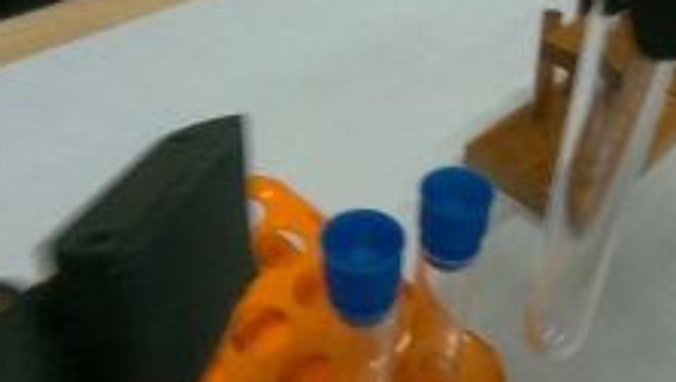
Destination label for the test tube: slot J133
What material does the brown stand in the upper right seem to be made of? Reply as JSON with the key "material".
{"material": "wood"}
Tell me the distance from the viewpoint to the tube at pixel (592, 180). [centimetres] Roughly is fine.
Estimated at 10 cm.
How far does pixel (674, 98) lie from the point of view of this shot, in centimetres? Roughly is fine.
It's about 32 cm away.
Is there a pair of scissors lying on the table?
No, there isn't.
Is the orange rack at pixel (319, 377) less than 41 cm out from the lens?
yes
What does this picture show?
A blurry view of a pale tabletop with two blue-capped clear tubes in an orange rack, a clear test tube held at the upper right, a brown wooden stand behind it, and a dark object on the left.
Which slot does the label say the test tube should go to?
Slot J133
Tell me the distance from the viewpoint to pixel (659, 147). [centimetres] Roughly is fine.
Close to 30 cm.
